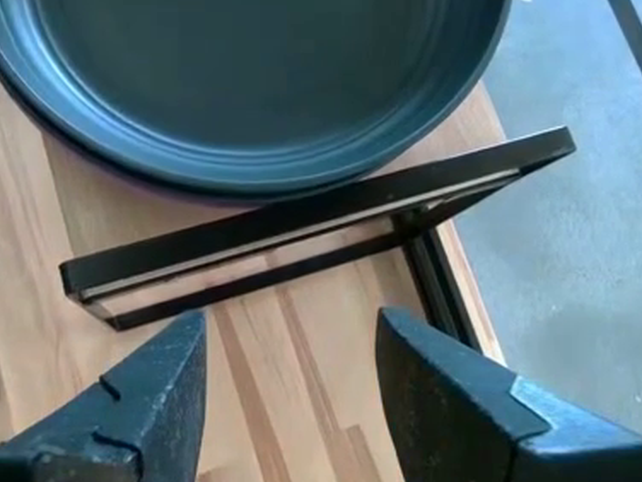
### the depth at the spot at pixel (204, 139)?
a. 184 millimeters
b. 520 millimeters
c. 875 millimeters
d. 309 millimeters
a

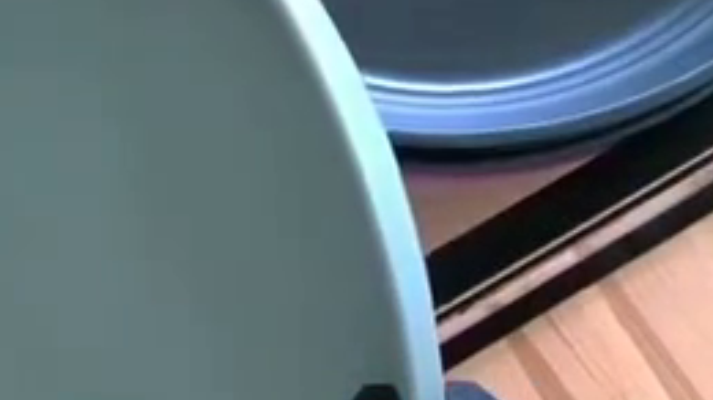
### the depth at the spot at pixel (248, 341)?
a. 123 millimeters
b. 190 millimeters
a

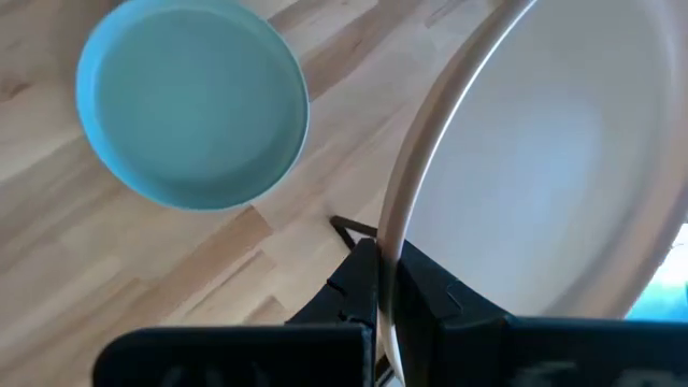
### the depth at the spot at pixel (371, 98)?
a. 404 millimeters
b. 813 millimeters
a

